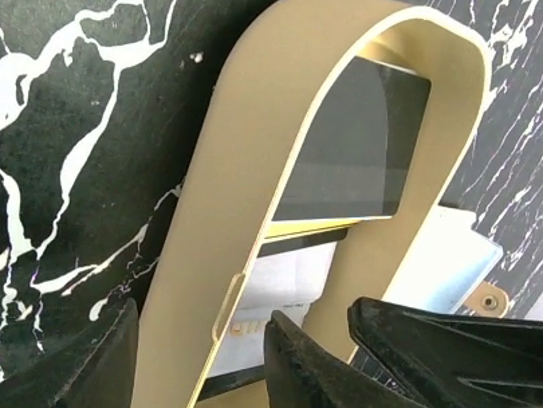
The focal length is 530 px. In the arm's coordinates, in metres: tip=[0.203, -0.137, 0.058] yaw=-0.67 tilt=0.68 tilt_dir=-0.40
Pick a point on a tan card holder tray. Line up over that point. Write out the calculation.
Tan card holder tray: pixel (278, 73)
Spot straight below the gripper: (121, 235)
Offset right in the picture ~ 0.036 m
Offset up in the picture ~ 0.056 m
Picture right, in the arm's axes = (cos(yaw), sin(yaw)) = (cos(-0.67), sin(-0.67)) = (0.784, -0.621)
Picture up, in the arm's axes = (-sin(yaw), cos(yaw)) = (0.621, 0.784)
Move = offset right * picture right + offset up * picture up = 0.036 * (0.784, -0.621) + 0.056 * (0.621, 0.784) = (0.063, 0.022) m
Goal = tip + move = (0.203, -0.137) + (0.063, 0.022) = (0.266, -0.115) m
Distance to move = sqrt(0.063**2 + 0.022**2) = 0.067 m
Lined up before the move (within 0.02 m)? 0.067 >= 0.02, so no
